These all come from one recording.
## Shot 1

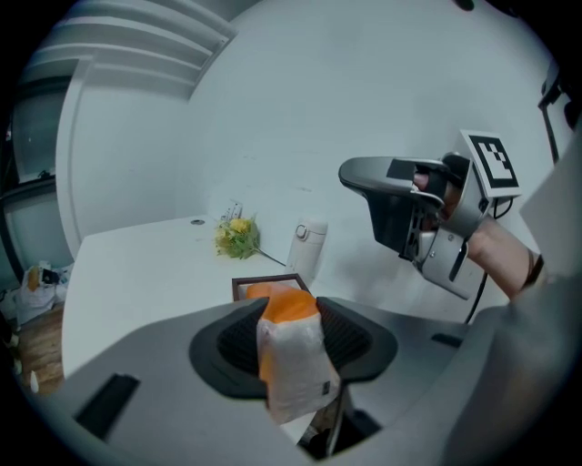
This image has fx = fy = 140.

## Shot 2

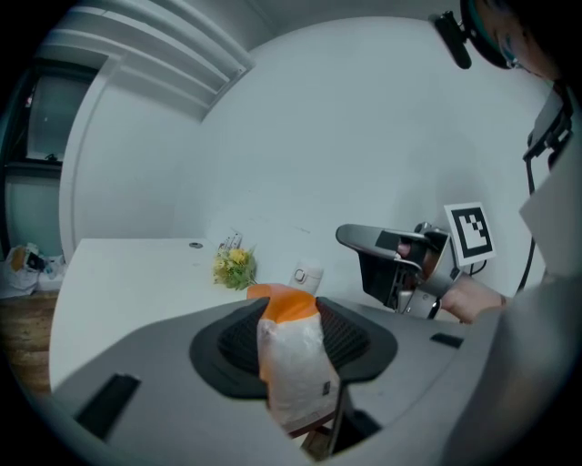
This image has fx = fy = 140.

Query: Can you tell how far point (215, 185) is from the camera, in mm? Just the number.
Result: 642
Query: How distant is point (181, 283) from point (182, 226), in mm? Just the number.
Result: 715
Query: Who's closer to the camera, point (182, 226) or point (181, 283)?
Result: point (181, 283)
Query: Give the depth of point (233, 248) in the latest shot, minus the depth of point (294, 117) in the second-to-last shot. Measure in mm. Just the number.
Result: 188
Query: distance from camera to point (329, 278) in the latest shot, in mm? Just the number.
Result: 363
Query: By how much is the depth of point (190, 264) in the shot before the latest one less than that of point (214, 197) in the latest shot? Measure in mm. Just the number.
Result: 306
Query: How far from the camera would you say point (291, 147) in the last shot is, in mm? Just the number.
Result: 433
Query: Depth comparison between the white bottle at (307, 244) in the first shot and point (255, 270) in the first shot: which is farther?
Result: point (255, 270) in the first shot
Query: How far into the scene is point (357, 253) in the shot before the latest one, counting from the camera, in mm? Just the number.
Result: 322
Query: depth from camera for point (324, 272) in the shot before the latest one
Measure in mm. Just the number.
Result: 377
